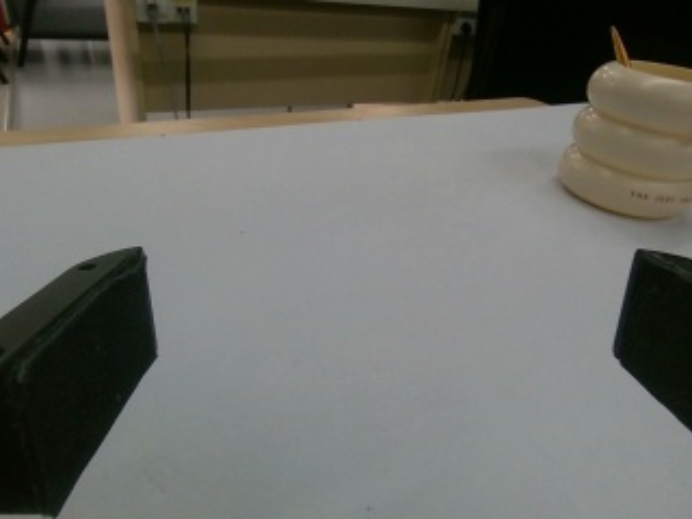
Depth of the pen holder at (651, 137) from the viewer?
Depth: 33.2 centimeters.

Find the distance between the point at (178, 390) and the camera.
Looks like 18.1 centimeters.

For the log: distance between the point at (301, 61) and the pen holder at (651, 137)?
Just about 151.8 centimeters.

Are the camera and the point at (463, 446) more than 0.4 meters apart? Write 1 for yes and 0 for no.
0

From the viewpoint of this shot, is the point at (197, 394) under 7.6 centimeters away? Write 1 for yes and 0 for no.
0

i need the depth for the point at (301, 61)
Looks like 166.7 centimeters.

